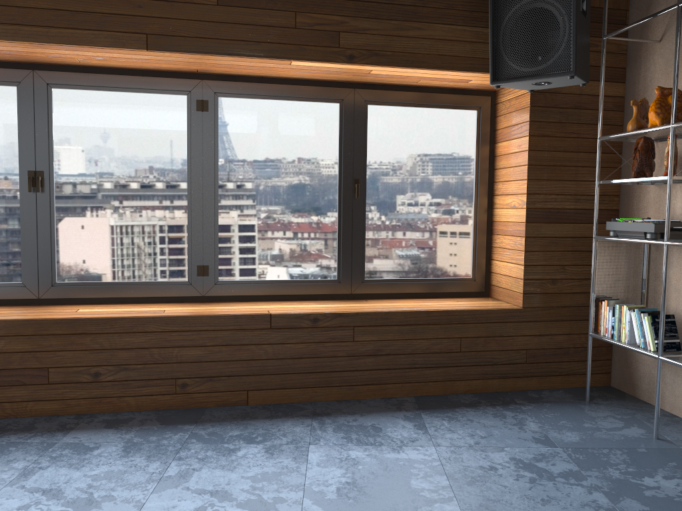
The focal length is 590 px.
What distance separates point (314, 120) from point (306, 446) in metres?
2.04

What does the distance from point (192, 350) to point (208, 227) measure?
0.81 m

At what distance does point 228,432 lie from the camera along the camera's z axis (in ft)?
9.78

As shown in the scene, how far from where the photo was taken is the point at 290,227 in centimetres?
384

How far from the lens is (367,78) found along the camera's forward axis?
370 centimetres

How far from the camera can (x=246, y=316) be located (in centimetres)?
335

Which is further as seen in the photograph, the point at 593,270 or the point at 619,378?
the point at 619,378

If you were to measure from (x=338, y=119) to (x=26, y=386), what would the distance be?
94.2 inches

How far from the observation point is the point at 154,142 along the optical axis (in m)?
3.62

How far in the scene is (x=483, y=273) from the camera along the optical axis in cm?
412

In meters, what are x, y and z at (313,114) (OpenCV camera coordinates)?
(-0.18, -0.91, 3.81)

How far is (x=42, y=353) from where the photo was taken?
3.14 metres

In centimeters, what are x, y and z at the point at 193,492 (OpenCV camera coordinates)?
(-59, 95, 235)

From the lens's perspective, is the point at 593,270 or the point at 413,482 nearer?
the point at 413,482

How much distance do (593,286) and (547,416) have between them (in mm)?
805

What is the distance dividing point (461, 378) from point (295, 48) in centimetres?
219

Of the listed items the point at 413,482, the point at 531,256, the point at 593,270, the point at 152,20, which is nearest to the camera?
the point at 413,482

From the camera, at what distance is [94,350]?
3.20 metres

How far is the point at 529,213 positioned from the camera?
3661mm

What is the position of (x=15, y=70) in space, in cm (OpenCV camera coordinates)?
(-188, -106, 342)

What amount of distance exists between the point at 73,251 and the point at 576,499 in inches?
118

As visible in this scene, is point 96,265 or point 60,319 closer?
point 60,319

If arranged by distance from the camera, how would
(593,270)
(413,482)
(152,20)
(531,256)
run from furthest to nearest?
(531,256), (593,270), (152,20), (413,482)
